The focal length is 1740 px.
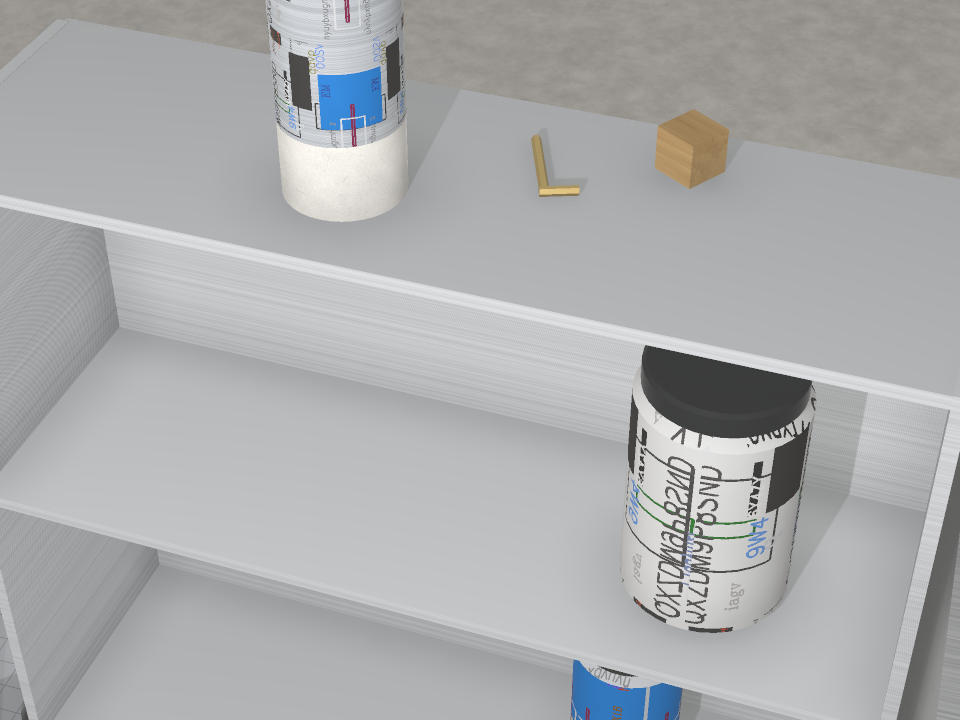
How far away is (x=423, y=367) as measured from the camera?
1.018 meters

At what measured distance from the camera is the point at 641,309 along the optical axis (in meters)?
0.752

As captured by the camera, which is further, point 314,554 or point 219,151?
point 314,554

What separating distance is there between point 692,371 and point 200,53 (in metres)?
0.318

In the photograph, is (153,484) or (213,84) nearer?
(213,84)

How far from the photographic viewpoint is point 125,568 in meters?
1.167

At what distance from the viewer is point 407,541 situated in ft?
3.083

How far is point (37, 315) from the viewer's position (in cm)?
98.5

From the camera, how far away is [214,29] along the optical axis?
410.8cm

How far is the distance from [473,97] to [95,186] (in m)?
0.197

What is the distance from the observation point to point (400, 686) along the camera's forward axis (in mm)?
1134

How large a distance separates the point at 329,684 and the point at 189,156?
0.427 metres

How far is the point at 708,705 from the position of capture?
3.657ft

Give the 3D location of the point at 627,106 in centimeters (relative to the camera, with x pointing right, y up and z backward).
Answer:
(32.6, 55.9, -383.6)

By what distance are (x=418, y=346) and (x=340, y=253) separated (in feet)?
0.758

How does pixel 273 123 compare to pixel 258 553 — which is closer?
pixel 273 123

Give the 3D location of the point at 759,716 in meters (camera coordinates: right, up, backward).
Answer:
(0.178, -0.227, -1.105)
